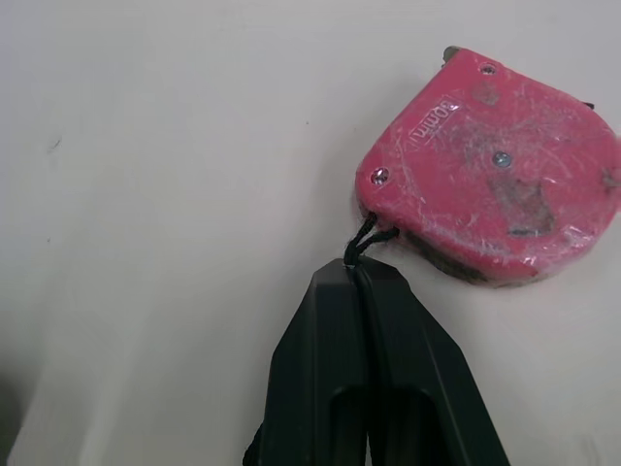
Q1. Guess how far the spot at (438, 151) is from the lens. In m, please.
A1. 0.101 m.

Q2. Guess how far the pink tape measure near (495, 195) is from the lens. In m, please.
A2. 0.094 m.

Q3. Guess how far the spot at (574, 414) is from the lens. In m, please.
A3. 0.090 m.

Q4. Guess how far the spot at (218, 245) is from the lens. In m, please.
A4. 0.118 m.

Q5. Guess how far the spot at (26, 408) is from the lens. In m, please.
A5. 0.100 m.

Q6. Guess how far the spot at (437, 301) is from the lens. In m, please.
A6. 0.106 m.

Q7. i need the depth for the spot at (513, 256)
In m, please.
A7. 0.087 m.

